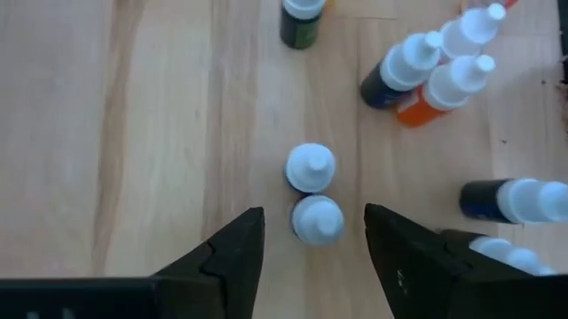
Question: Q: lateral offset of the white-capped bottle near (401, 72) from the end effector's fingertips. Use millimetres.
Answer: right: 33

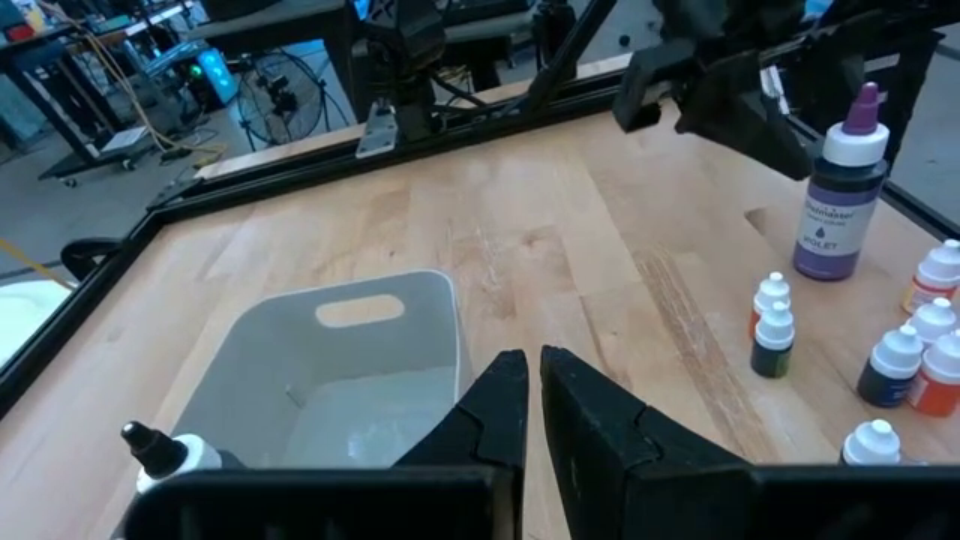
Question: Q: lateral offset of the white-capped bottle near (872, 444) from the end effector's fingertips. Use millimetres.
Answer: right: 143

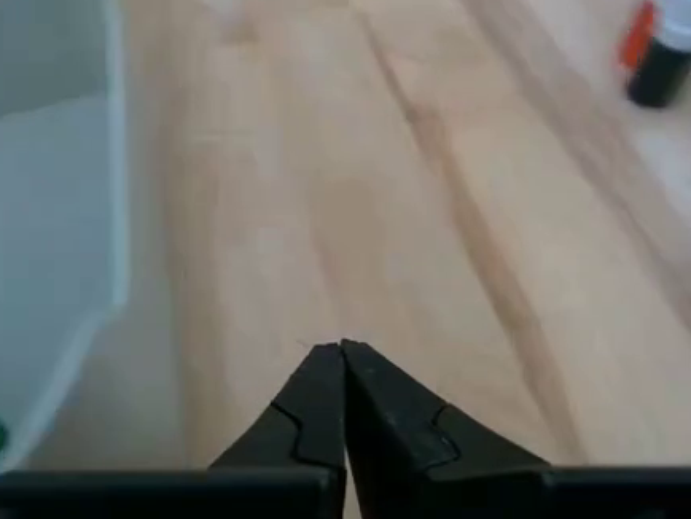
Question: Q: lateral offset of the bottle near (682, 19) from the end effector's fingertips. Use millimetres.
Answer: right: 116

